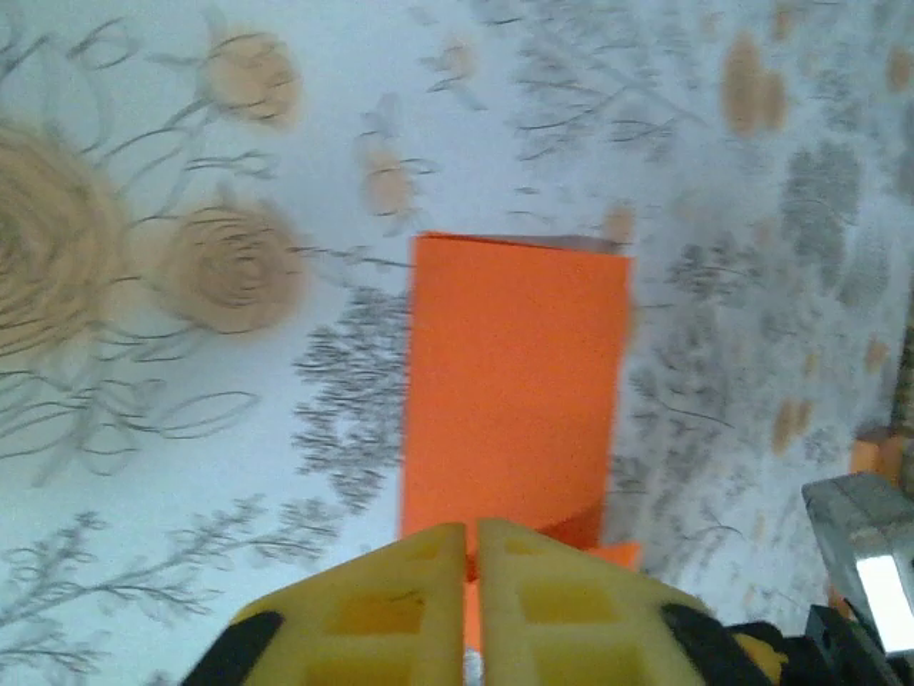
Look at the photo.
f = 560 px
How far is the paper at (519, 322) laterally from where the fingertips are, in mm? Looks like 16 millimetres to the right.
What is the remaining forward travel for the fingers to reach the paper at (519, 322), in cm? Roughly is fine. Estimated 9 centimetres.
